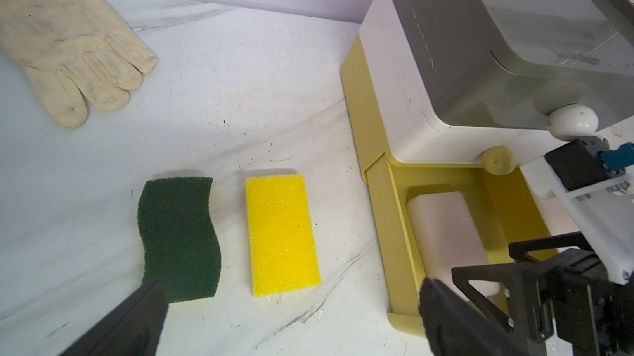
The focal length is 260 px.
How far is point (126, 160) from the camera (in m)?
0.298
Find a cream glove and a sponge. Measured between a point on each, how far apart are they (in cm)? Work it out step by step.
Cream glove: pixel (59, 37), depth ≈ 33.6 cm
Sponge: pixel (441, 231), depth ≈ 30.9 cm
Gap across the image ≈ 52.6 cm
Depth gap = 33.6 - 30.9 = 2.7 cm
Distance = sqrt(gap across the image^2 + depth gap^2) = sqrt(52.6^2 + 2.7^2) = 52.7 cm
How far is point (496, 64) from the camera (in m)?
0.177
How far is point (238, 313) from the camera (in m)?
0.256
